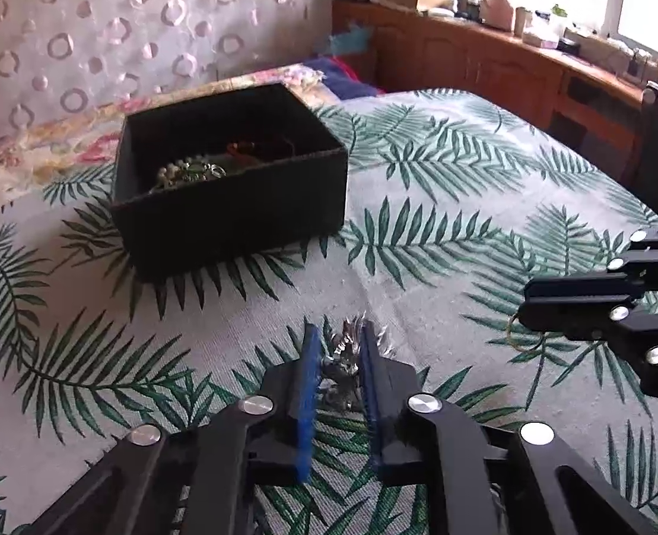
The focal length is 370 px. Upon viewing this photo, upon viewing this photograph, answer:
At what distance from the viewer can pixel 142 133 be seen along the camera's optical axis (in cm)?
23.8

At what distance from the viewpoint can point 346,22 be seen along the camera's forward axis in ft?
5.865

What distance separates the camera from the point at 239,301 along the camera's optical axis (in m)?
0.188

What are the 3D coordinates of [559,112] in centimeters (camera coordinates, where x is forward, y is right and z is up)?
(102.1, 81.8, 53.8)

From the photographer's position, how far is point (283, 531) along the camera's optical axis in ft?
0.367

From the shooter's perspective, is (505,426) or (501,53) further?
(501,53)

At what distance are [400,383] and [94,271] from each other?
0.199 meters

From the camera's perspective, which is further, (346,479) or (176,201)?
(176,201)

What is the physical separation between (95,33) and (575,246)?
6.828 feet

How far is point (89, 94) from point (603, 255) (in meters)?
2.146

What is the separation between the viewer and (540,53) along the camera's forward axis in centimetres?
97.3

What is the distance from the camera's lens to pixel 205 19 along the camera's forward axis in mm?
1550

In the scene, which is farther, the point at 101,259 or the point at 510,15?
the point at 510,15

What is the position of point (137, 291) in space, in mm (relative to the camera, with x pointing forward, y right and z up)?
(189, -109, -15)

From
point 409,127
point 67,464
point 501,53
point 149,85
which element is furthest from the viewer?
point 149,85

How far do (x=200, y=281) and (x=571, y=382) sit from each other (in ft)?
0.681

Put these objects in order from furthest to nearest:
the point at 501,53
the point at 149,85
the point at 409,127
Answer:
the point at 149,85, the point at 501,53, the point at 409,127

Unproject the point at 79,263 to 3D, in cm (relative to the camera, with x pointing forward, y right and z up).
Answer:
(20.1, -16.6, 0.0)

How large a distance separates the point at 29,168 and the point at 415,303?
1176mm

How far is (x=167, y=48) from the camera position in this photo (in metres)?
1.561

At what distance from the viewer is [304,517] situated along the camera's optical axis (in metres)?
0.116

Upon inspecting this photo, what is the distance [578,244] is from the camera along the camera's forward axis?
222 mm

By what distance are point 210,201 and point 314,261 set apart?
68 mm
